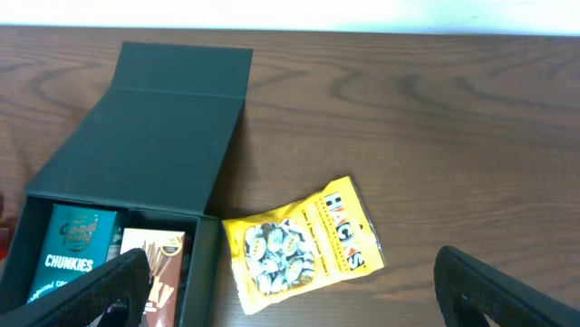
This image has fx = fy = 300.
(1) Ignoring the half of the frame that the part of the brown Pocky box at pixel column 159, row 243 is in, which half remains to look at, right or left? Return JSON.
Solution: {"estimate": "right"}
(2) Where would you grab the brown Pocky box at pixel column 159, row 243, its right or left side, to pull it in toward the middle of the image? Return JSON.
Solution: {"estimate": "right"}
